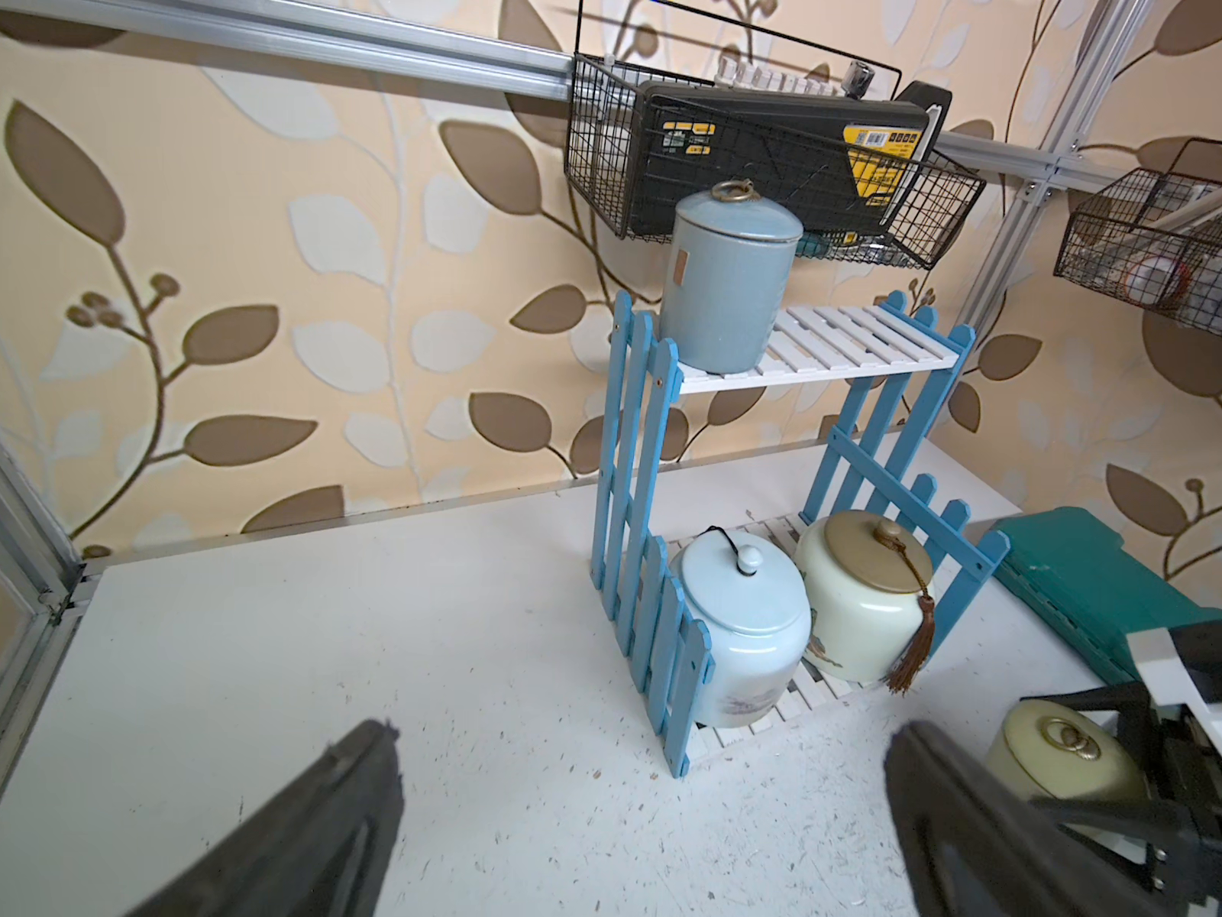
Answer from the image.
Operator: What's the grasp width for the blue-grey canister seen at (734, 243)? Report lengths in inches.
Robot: about 2.9 in
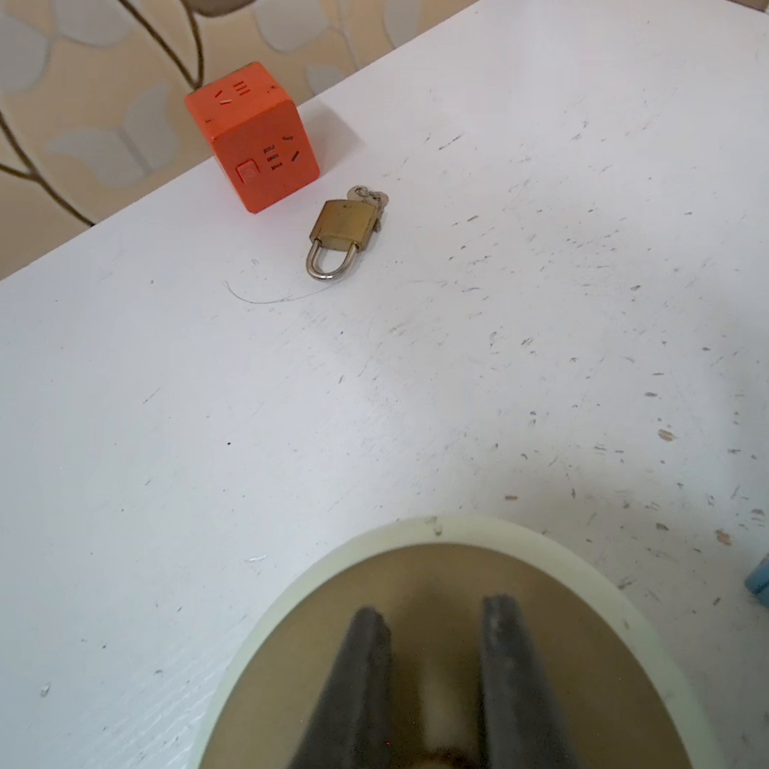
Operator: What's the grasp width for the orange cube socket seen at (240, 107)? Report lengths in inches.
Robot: about 2.3 in
